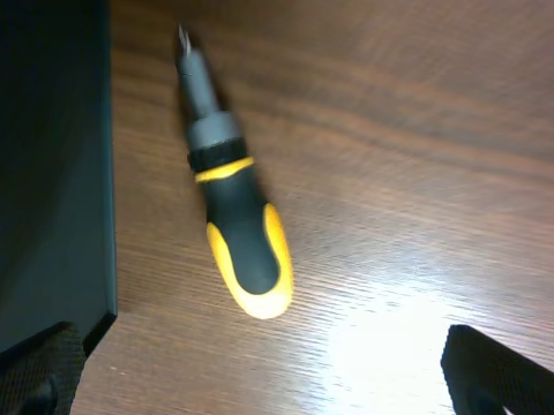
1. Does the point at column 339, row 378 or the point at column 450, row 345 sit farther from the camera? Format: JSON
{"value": "point at column 339, row 378"}
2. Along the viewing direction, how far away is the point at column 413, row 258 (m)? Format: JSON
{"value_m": 0.182}
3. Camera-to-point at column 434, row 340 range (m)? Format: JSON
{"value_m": 0.194}
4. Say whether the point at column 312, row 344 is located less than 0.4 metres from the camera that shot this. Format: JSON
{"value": true}
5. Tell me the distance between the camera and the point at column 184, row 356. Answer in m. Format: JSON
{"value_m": 0.195}
